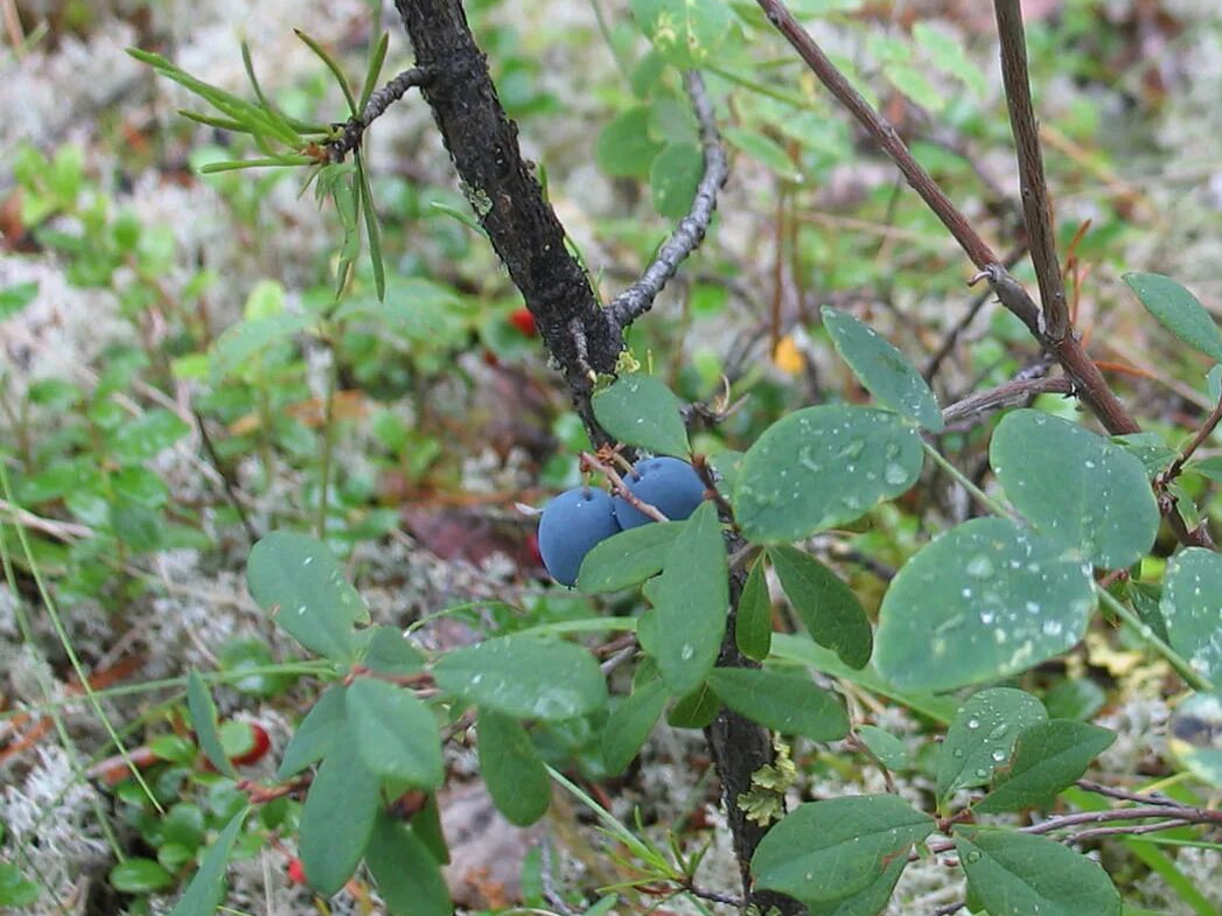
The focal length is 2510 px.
Depth to the spot at (532,252), please.
(1) 0.384 metres
(2) 0.225 metres
Answer: 2
Report the depth value at the leaf with water droplets at pixel (980,608).
(1) 0.705 metres
(2) 1.370 metres
(3) 0.362 metres
(4) 0.186 metres
Answer: 4
Tell me the distance from the camera to the spot at (1032,481).
(1) 0.378 metres
(2) 0.197 metres
Answer: 2
please estimate depth for the spot at (1012,736)
(1) 0.225 metres
(2) 0.148 metres
Answer: 1
Camera distance of the spot at (692,594)?
(1) 0.197 metres
(2) 0.118 metres
Answer: 1
What distance separates the leaf with water droplets at pixel (980,608) from the spot at (1012,736)?
(1) 0.042 metres
(2) 0.028 metres
(3) 0.097 metres
(4) 0.064 metres
Answer: 1
